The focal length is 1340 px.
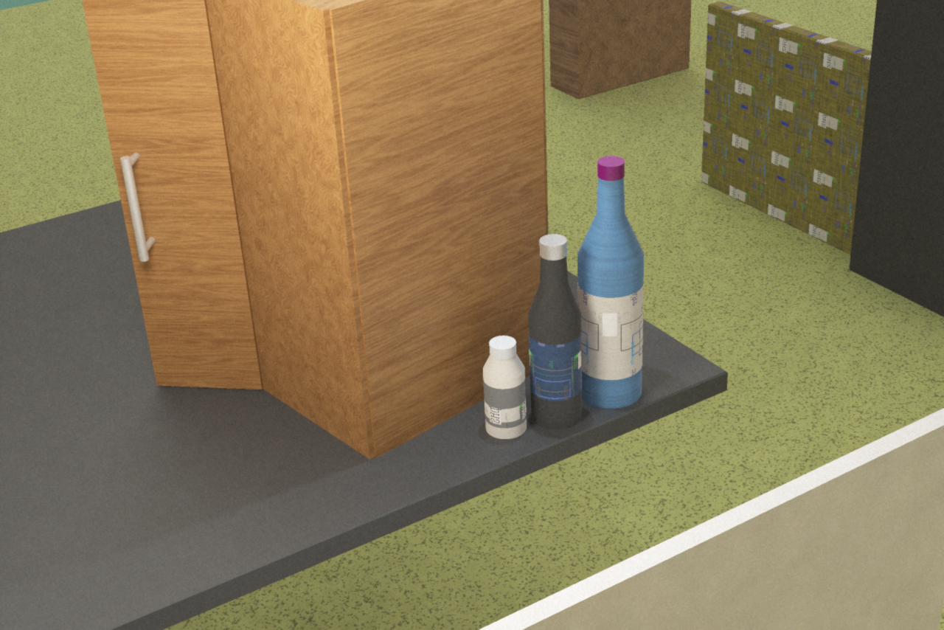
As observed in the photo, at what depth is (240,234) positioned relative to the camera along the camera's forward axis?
1563 mm

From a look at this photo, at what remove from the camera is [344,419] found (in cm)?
153.9

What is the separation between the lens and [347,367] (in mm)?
1489

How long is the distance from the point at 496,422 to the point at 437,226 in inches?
9.50

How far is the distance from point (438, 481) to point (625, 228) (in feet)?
1.151

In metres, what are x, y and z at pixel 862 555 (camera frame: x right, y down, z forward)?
(0.388, 0.239, 1.335)

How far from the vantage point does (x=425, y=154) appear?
4.657 feet

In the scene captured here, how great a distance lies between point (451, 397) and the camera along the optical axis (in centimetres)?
158.3

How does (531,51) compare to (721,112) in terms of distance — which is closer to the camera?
(531,51)

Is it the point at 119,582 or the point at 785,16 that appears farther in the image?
the point at 785,16

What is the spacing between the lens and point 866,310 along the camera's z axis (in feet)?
10.162

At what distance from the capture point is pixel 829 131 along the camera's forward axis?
3269mm

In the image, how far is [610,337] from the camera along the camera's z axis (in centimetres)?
154.7

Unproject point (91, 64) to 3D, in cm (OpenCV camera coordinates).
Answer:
(-139.2, -91.6, 491.5)

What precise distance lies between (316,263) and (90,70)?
370.5 centimetres

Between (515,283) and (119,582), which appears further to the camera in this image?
(515,283)

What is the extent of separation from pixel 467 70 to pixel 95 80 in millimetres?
3637
